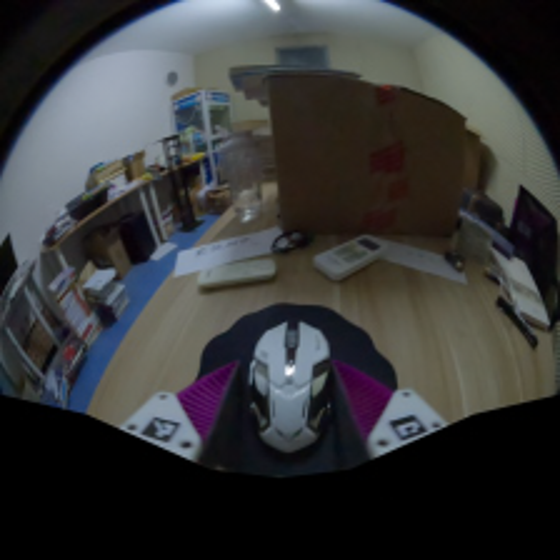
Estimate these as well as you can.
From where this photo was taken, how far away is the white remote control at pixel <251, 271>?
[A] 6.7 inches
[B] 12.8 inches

B

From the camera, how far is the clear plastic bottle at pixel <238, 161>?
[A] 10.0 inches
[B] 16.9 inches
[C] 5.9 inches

B

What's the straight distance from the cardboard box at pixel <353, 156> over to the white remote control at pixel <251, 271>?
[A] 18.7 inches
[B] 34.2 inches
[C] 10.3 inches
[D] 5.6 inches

C

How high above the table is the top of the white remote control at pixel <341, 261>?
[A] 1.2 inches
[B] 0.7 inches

B

